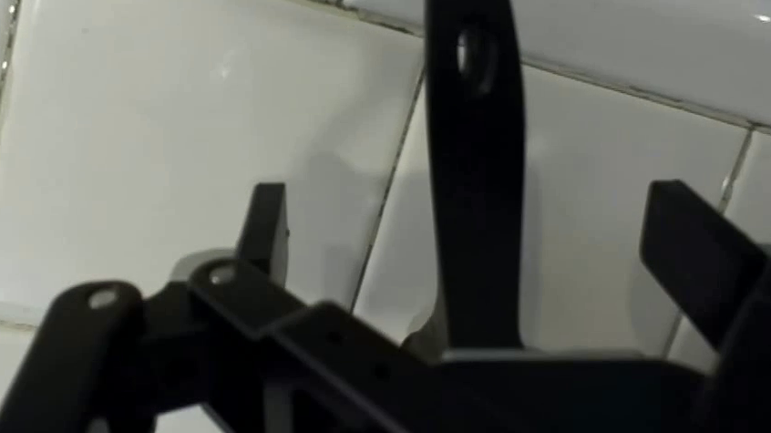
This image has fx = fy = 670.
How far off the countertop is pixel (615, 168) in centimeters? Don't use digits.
Zero centimetres.
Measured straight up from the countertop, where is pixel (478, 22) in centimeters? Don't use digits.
Five centimetres.
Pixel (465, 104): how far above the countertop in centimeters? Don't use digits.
Five centimetres.
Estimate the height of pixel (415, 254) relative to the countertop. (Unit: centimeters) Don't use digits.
Zero centimetres.
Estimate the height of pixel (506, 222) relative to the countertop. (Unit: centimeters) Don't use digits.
Five centimetres.
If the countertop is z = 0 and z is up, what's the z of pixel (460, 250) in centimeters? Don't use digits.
Five centimetres.
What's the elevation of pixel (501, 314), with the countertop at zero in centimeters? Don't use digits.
Five centimetres.
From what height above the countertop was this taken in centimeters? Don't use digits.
Nineteen centimetres.
